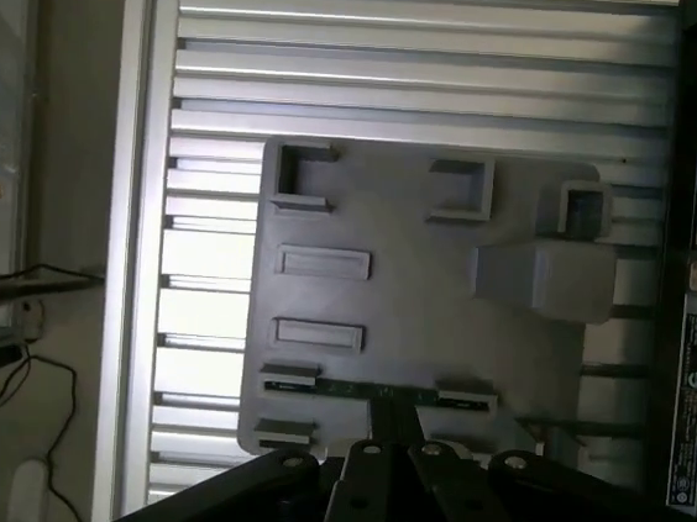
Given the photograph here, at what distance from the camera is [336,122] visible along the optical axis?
0.32m

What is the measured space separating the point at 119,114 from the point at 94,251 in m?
0.92

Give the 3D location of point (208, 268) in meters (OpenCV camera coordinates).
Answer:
(-0.093, 0.005, 0.325)

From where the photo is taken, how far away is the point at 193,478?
32.4cm

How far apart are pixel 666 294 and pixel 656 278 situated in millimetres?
17

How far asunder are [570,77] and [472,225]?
0.389ft

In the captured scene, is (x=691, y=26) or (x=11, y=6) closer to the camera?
(x=691, y=26)

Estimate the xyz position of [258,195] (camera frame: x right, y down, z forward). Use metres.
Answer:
(-0.060, -0.044, 0.325)

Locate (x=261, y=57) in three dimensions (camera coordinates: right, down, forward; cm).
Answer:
(-5.8, -13.7, 32.6)

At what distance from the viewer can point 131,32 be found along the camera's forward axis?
12.77 inches

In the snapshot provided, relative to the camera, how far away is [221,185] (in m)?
0.33

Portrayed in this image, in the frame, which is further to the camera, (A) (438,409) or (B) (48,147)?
(B) (48,147)

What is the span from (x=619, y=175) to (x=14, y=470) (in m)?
1.43

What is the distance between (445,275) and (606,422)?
0.14m

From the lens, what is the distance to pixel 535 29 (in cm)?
31.7

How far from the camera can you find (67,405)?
1173mm

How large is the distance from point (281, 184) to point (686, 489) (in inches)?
12.22

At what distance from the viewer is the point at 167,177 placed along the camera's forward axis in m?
0.33

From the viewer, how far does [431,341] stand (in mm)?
312

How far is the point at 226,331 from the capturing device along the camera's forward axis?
324 millimetres

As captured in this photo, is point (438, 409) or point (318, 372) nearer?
point (438, 409)
